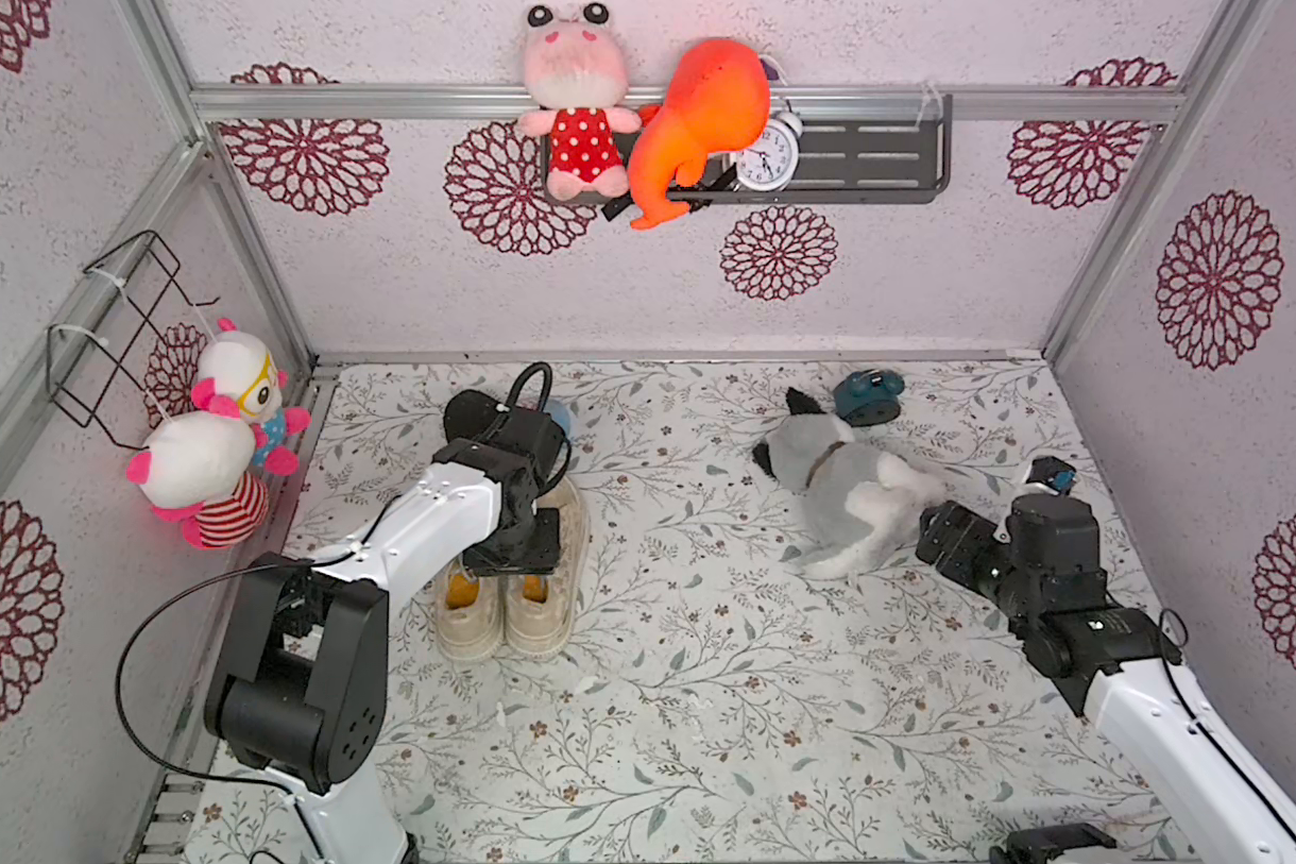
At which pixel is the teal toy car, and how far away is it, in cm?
(864, 396), 110.4 cm
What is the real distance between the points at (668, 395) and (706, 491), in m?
0.183
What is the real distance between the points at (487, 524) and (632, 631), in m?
0.358
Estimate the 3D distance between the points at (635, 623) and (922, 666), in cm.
34.0
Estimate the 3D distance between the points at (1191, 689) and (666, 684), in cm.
52.1
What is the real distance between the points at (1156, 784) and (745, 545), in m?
0.555
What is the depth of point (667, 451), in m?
1.125
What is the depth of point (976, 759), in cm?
85.8
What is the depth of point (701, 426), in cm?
115.4
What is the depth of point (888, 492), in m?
0.939
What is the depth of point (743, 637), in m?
0.945
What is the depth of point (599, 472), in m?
1.107
